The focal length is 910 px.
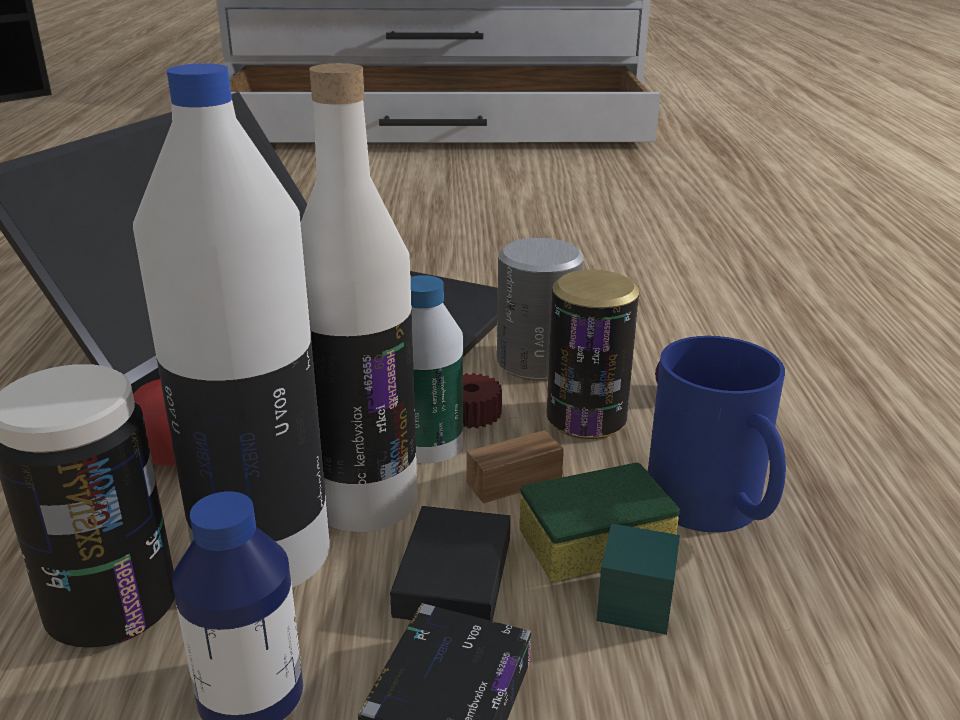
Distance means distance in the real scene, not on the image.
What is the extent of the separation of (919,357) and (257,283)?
65.1 centimetres

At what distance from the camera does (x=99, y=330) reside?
0.774 meters

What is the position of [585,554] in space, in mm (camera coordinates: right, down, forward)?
(67, 123, 579)

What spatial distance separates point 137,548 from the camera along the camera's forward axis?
514 mm

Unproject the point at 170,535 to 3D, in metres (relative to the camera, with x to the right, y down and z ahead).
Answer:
(-0.211, 0.119, 0.622)

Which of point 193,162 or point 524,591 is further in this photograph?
point 524,591

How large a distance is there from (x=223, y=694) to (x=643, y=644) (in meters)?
0.238

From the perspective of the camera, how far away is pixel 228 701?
46.8 centimetres

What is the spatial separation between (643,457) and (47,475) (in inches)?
16.67

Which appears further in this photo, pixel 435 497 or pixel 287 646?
pixel 435 497

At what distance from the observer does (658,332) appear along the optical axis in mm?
901

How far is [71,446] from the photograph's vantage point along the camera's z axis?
468 mm

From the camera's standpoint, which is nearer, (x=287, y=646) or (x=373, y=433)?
(x=287, y=646)

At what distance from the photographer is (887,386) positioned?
0.809 meters

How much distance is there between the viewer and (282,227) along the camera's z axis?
1.581ft

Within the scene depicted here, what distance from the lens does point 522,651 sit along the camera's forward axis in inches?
19.58

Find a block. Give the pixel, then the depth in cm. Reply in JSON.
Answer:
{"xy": [513, 465], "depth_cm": 65.2}

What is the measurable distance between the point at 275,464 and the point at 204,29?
7.813 ft
